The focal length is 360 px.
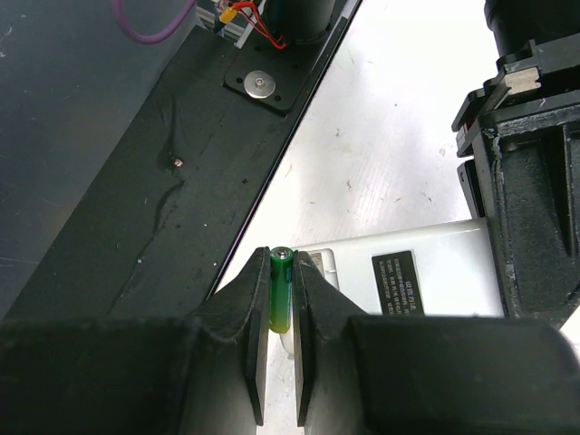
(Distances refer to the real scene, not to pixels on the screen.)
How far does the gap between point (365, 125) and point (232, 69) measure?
0.14m

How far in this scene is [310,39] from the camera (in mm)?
351

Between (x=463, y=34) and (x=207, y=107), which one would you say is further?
(x=463, y=34)

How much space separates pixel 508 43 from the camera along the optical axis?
0.14 meters

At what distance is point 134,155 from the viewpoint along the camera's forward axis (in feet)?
1.02

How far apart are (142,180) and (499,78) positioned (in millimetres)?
273

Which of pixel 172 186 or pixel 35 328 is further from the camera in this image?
pixel 172 186

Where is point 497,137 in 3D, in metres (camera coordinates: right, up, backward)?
(0.073, 0.027, -0.123)

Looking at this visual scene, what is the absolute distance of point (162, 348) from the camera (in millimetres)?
32

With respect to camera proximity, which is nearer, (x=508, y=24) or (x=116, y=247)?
(x=508, y=24)

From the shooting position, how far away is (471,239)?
163 mm

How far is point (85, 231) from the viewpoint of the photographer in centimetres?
29.2

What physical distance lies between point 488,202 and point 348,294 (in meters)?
0.07

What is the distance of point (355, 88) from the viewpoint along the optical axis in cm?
35.7

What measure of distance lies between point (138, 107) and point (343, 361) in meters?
0.33

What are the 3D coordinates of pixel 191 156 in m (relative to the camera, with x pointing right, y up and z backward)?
(-0.086, 0.053, -0.318)

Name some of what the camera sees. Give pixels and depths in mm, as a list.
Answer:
- thin green cylindrical battery (280, 303): 142 mm
- short white plastic remote control (454, 272): 164 mm

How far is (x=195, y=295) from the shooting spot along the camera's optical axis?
29.0 centimetres
